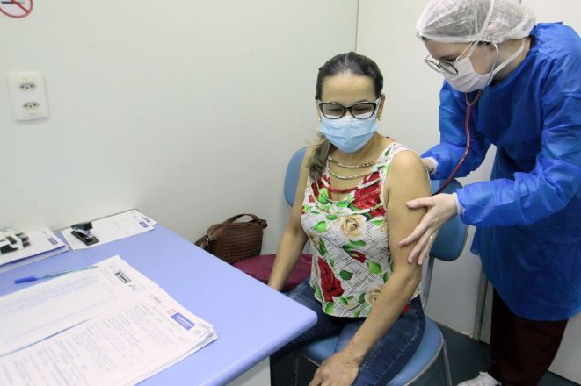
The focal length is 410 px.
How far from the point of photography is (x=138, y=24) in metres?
1.38

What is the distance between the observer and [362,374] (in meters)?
1.10

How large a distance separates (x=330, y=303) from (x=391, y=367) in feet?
0.88

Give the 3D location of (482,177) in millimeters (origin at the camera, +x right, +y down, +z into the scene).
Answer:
(852, -68, 1799)

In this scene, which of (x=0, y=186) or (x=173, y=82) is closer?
(x=0, y=186)

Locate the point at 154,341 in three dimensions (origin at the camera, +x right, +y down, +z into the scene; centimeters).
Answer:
(-27, 30, 83)

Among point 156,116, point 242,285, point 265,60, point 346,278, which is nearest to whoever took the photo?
point 242,285

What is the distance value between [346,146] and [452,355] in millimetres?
1325

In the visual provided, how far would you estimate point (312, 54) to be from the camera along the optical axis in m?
1.95

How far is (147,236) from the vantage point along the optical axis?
133 centimetres

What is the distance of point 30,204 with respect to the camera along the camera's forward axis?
127 centimetres

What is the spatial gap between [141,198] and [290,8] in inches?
40.5

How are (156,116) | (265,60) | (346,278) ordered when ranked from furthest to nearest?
(265,60), (156,116), (346,278)

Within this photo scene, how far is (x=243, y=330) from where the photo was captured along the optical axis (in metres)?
0.87

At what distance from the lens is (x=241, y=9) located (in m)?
1.63

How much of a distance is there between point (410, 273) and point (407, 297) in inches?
2.9

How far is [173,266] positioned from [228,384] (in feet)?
1.32

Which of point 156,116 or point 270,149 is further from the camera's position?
point 270,149

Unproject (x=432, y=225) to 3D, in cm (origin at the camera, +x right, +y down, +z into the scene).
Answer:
(38, 9, 108)

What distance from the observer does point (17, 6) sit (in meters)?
1.15

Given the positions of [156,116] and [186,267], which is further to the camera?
[156,116]

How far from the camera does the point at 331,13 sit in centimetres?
198

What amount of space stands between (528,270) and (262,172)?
3.74 feet
